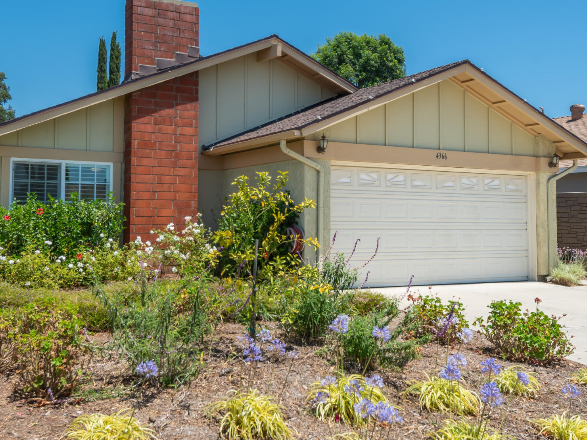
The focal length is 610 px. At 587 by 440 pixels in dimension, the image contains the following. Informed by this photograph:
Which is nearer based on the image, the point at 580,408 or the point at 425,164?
the point at 580,408

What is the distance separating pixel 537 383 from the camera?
5162 millimetres

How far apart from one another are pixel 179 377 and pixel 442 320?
9.85 ft

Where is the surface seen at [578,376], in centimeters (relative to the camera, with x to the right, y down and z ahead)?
(245, 135, 550)

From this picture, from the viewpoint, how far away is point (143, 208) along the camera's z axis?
10655 mm

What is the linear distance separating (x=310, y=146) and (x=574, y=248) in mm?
8226

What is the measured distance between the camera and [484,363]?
15.1 feet

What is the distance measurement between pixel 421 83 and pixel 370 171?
178cm

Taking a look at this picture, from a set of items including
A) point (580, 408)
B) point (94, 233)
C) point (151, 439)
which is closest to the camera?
point (151, 439)

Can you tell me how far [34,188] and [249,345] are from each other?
23.1ft

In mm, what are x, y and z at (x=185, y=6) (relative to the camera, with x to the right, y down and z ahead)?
(-2248, -4429, 12326)

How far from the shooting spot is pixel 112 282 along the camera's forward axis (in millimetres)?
8997

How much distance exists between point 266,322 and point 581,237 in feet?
35.9

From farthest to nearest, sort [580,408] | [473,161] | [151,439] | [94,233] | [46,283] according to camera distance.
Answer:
[473,161]
[94,233]
[46,283]
[580,408]
[151,439]

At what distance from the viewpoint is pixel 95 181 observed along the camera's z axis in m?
10.8

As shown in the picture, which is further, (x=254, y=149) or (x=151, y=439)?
(x=254, y=149)

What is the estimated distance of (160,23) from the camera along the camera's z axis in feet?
39.8

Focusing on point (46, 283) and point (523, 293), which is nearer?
point (46, 283)

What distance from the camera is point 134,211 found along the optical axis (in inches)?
416

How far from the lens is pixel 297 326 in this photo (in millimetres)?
5815

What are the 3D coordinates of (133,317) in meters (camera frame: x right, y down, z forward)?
(-1.38, 0.83, 5.20)

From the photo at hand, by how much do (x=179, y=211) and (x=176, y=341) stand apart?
6344 millimetres

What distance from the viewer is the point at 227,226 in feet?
32.8
